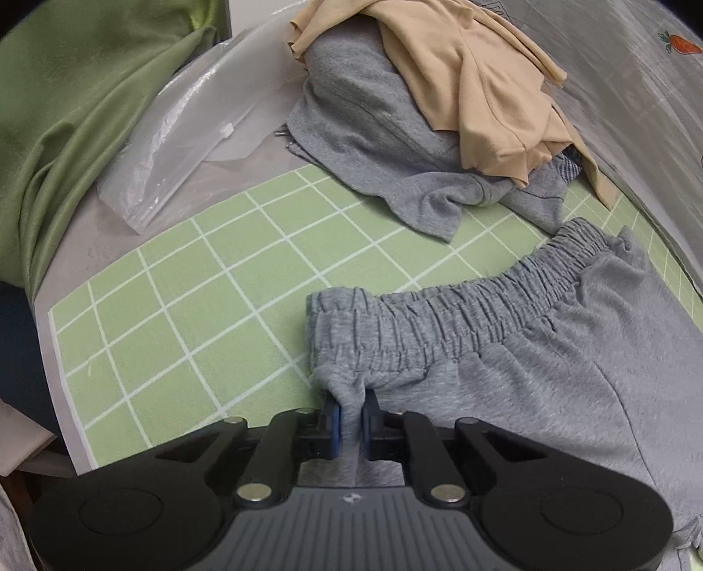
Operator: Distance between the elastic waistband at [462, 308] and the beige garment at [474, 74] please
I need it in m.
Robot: about 0.210 m
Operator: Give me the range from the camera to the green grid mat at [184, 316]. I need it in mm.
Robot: about 181 mm
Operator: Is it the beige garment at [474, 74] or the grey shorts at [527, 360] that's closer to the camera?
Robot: the grey shorts
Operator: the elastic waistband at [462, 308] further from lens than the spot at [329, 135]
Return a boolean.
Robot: false
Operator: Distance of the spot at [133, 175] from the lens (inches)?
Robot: about 7.6 in
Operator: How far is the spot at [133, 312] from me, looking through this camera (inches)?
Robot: about 7.0 in
